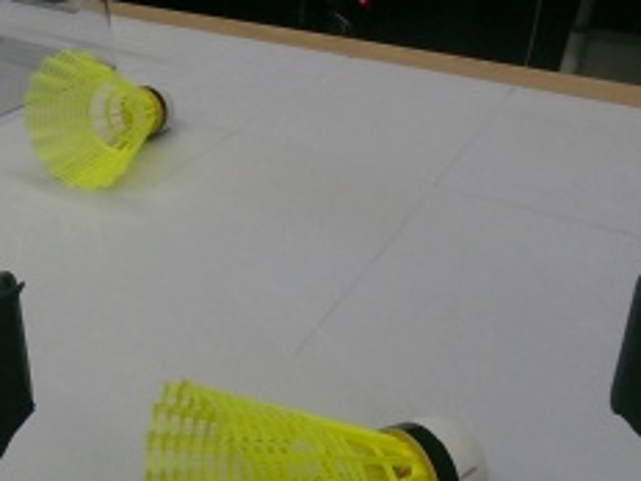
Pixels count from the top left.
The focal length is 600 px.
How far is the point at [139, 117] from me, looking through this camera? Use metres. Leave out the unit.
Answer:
0.292
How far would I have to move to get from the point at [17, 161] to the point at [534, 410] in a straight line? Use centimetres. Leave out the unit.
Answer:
27.1
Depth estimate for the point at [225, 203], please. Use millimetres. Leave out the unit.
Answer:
280
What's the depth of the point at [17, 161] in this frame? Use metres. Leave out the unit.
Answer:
0.307
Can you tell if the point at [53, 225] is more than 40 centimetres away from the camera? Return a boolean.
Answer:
false
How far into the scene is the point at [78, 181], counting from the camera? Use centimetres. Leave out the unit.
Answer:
28.1
